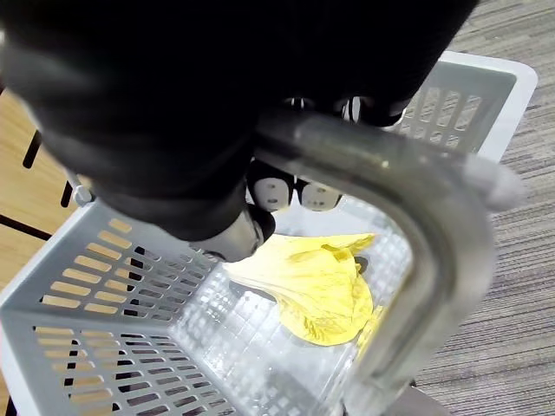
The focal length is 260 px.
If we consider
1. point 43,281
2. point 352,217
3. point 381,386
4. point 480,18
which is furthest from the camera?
point 480,18

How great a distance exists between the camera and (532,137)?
2.059ft

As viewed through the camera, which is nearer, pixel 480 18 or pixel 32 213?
pixel 32 213

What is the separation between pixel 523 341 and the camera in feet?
1.88

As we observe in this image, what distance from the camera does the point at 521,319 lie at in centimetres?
58.4

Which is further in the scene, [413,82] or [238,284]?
[238,284]

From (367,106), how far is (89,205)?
272 millimetres

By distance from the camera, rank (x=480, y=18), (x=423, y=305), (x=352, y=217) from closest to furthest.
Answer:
1. (x=423, y=305)
2. (x=352, y=217)
3. (x=480, y=18)

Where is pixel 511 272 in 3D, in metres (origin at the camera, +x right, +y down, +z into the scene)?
(0.542, 0.123, 0.584)

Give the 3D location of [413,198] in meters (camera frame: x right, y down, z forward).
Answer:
(0.026, -0.004, 0.048)

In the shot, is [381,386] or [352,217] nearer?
[381,386]

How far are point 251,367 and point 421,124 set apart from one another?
0.32m

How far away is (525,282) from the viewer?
57.9 centimetres

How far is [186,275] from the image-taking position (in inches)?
13.05

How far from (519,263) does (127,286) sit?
76.9 centimetres

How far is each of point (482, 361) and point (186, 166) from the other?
803 millimetres

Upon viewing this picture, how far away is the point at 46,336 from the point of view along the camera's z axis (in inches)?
8.78

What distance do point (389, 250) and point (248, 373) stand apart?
21.8 cm

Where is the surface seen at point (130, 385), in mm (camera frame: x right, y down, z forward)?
(-126, 151, 235)

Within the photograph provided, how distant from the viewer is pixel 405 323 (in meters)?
0.07

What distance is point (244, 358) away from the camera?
1.009 ft

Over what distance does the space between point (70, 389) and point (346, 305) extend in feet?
0.84

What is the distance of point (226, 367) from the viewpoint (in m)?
0.31
